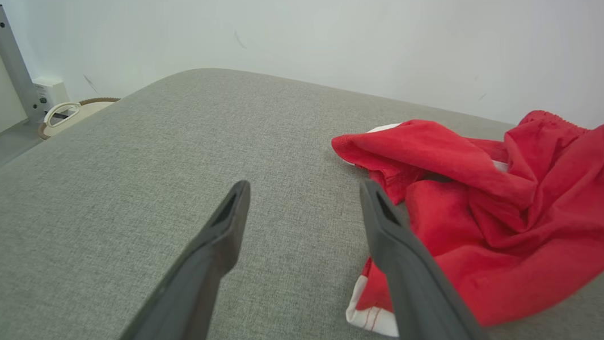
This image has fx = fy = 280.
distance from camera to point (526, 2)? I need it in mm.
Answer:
493 mm
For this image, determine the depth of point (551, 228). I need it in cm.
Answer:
18.0 cm
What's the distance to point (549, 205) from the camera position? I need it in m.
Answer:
0.198 m
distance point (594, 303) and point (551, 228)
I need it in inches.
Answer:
2.5 in
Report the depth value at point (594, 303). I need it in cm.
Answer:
17.7 cm
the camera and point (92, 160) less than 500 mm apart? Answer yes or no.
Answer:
Yes
